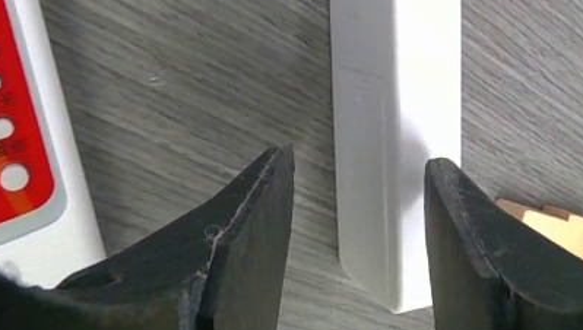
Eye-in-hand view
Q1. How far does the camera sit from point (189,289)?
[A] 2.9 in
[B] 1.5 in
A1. A

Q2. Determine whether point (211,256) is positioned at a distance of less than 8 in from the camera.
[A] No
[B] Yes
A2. B

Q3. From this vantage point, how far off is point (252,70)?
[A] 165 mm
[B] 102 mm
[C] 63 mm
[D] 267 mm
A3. A

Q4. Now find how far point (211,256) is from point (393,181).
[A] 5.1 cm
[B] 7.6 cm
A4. B

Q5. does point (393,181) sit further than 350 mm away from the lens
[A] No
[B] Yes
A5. A

